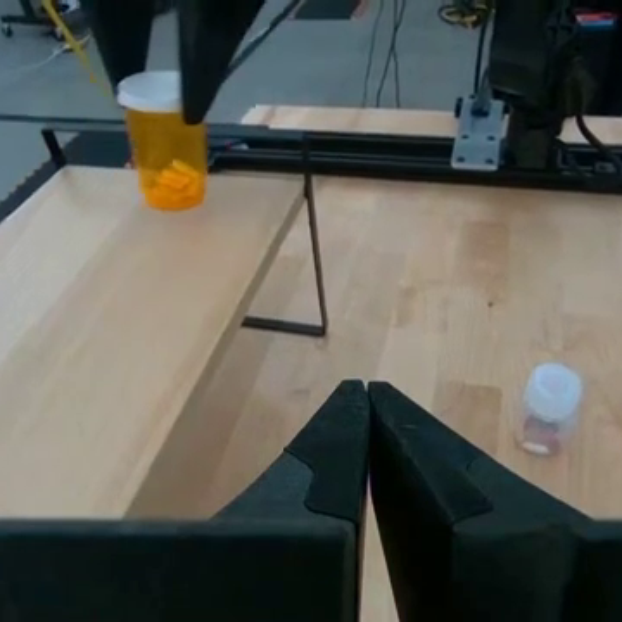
- Relative to where the hand is now, is the white bottle left or right?
= right
- Distance the end effector must still advance to draw even with the white bottle? Give it in centimeters.
= 21.6
